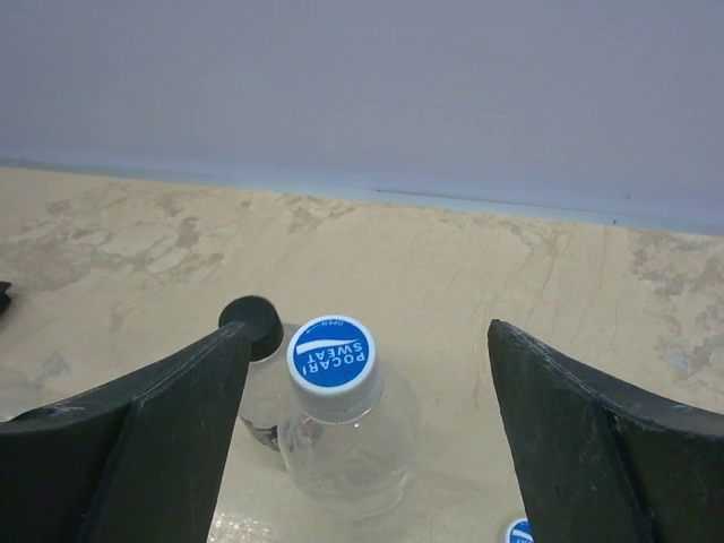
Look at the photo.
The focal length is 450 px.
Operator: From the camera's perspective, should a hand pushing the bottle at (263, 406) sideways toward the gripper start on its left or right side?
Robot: Left
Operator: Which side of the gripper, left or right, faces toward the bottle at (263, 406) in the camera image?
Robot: Left
